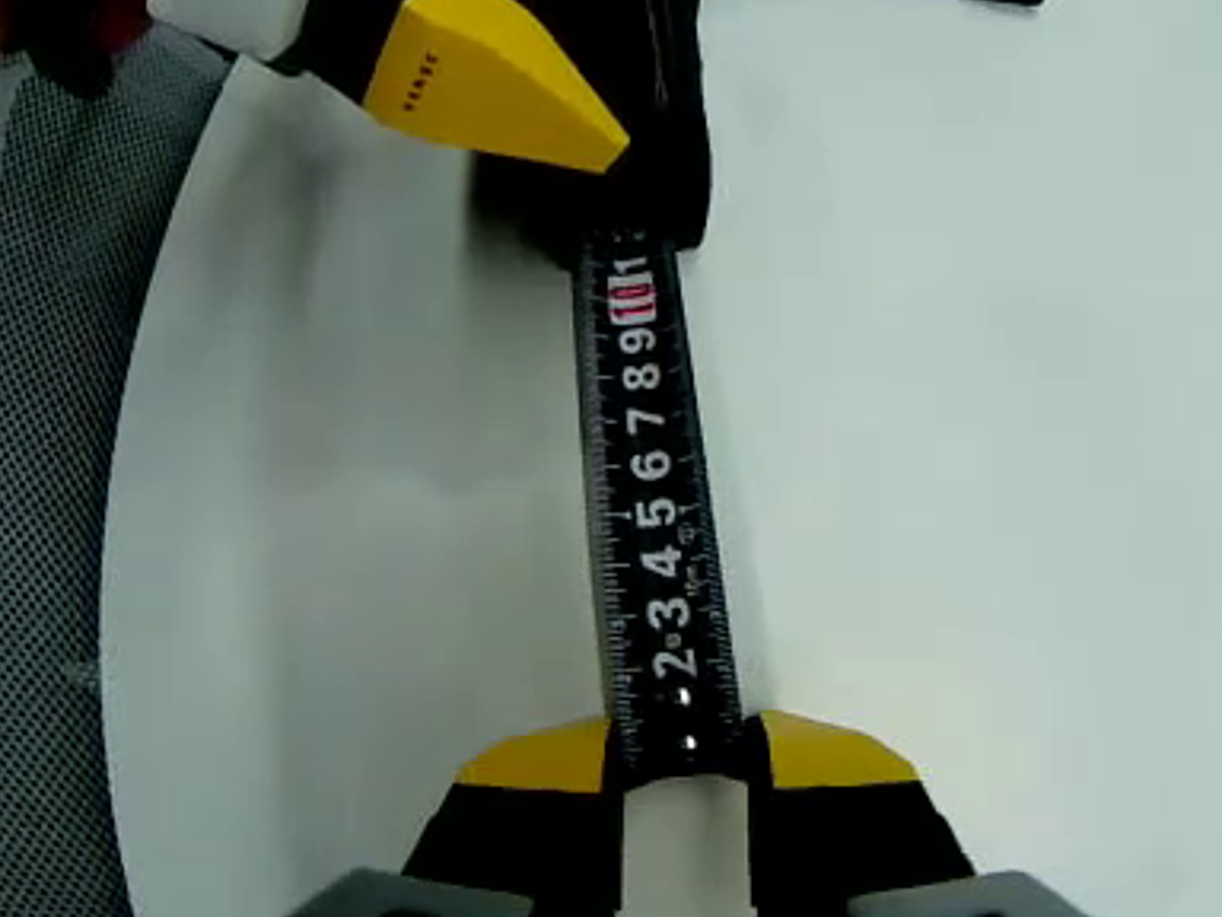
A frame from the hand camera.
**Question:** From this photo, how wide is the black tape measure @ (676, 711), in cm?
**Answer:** My estimate is 2.3 cm.

